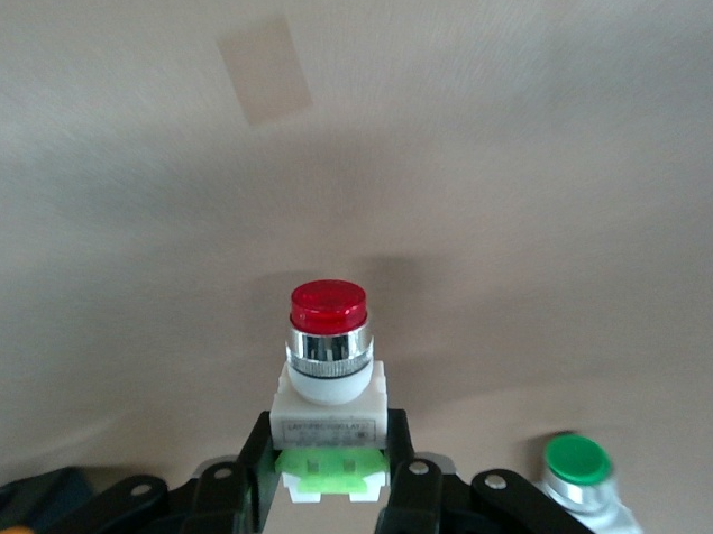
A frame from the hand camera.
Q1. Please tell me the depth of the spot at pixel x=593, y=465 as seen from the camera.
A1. Approx. 17.3 cm

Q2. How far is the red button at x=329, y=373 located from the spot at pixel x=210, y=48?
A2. Approx. 10.7 cm

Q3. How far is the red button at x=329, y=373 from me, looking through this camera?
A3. Approx. 12.9 cm

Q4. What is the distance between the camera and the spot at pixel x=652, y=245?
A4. Approx. 15.8 cm

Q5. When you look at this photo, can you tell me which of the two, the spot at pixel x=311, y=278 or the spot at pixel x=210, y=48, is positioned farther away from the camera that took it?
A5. The spot at pixel x=311, y=278

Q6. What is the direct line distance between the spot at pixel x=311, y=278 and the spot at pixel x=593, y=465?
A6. Approx. 13.6 cm

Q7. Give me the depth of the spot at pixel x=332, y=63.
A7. Approx. 13.8 cm

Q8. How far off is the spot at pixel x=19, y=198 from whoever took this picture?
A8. Approx. 15.3 cm

